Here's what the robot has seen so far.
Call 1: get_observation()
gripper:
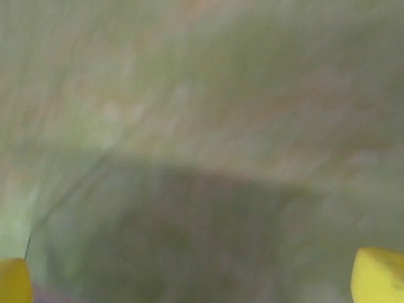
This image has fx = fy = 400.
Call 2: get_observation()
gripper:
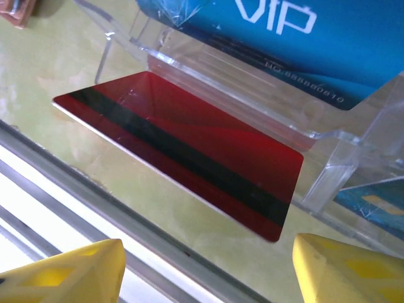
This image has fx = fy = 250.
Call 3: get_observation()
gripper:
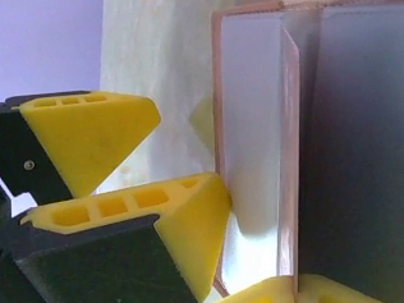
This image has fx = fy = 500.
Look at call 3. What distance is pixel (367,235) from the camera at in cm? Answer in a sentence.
I'd say 10.3 cm.
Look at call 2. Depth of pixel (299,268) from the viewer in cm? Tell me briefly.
Roughly 9.0 cm from the viewpoint.
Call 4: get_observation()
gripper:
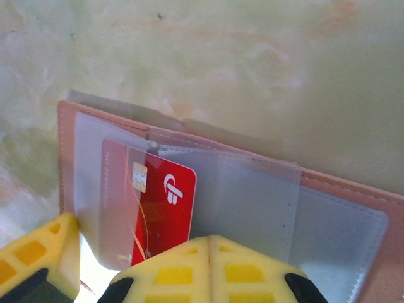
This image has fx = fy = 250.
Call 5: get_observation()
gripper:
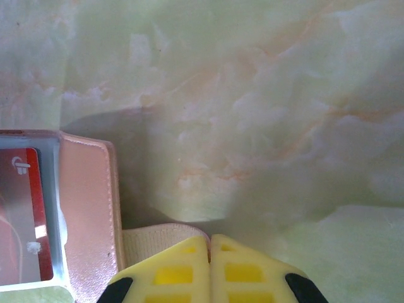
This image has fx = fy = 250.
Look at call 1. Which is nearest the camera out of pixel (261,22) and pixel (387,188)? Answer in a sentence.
Pixel (387,188) is nearer the lens.
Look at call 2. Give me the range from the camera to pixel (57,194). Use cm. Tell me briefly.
Roughly 15.1 cm from the viewpoint.
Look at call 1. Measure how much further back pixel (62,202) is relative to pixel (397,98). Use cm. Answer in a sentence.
Pixel (62,202) is farther by 7.2 cm.
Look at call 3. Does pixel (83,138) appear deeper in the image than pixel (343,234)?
yep
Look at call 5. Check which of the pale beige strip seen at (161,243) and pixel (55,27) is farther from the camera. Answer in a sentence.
Pixel (55,27) is farther.
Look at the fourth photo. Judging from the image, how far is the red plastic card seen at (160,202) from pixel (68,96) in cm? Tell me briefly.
Straight line: 7.7 cm.
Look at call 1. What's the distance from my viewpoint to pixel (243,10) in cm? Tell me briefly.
Roughly 27.5 cm from the viewpoint.
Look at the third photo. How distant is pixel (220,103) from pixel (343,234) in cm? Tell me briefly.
About 8.9 cm, straight-line.
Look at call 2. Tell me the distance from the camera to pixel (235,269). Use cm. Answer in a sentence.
I'd say 12.1 cm.
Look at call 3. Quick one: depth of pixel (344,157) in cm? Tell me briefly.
Roughly 10.9 cm.
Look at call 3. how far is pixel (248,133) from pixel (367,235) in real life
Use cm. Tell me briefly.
Close to 6.6 cm.
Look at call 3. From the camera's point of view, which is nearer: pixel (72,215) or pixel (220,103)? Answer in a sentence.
Pixel (72,215) is in front.
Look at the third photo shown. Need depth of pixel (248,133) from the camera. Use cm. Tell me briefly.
Roughly 16.2 cm from the viewpoint.
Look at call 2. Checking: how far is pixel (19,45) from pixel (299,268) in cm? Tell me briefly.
roughly 19.5 cm
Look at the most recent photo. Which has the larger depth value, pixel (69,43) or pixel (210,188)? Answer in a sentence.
It would be pixel (69,43).
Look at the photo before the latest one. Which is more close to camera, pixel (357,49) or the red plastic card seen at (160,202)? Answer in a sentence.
Pixel (357,49) is the nearer one.
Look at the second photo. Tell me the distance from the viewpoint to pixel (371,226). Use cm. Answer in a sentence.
The camera is 10.2 cm from pixel (371,226).
